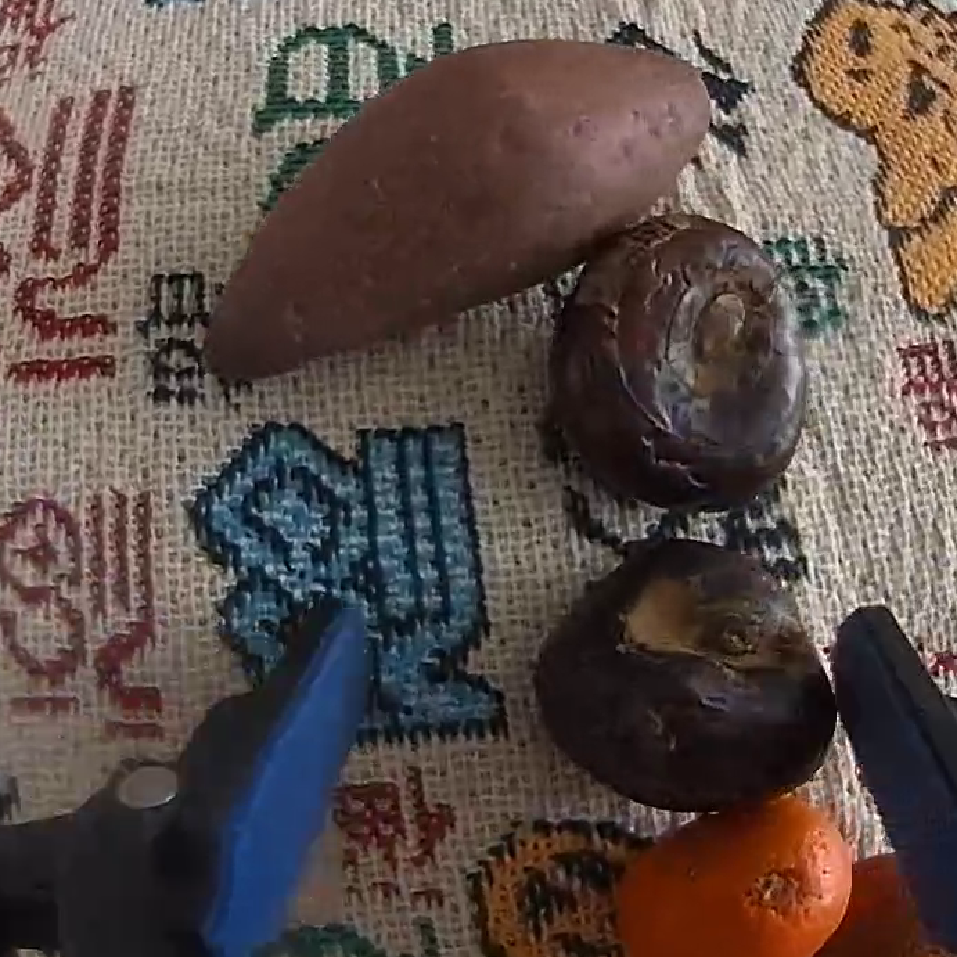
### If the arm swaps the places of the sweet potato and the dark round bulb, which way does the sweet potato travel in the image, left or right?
right

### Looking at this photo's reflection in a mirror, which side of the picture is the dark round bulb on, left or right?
left

